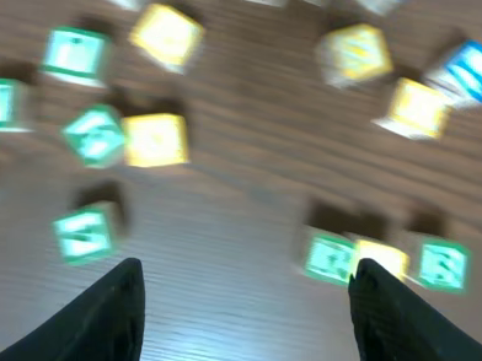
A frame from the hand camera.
Along the gripper's pointing direction, how far is the fingertip plane from the yellow cube @ column 156, row 129, in centimetres? Just the number.
Answer:
15.5
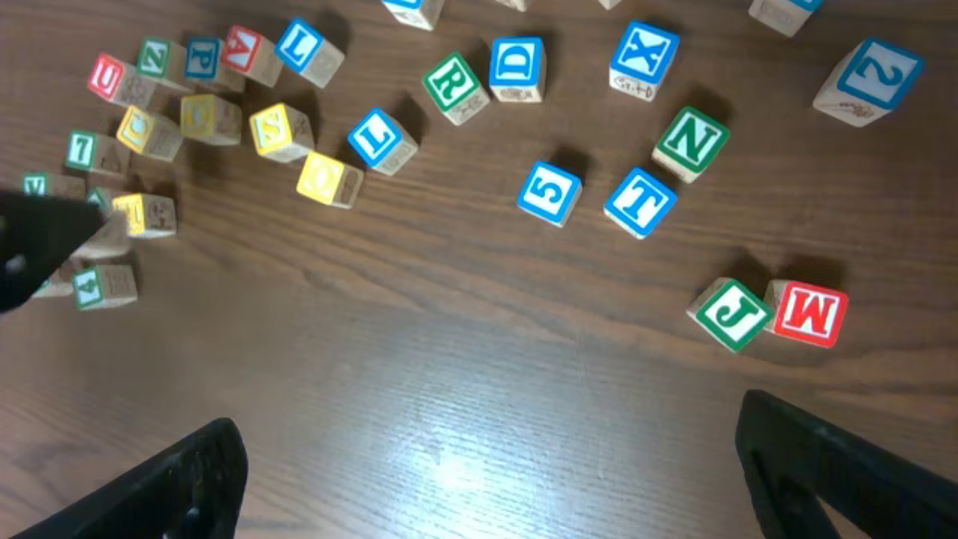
Along the gripper's pointing direction, how far is the fingertip plane from the blue cube @ column 639, row 204, in centimetres? Just the number.
Answer:
19.7
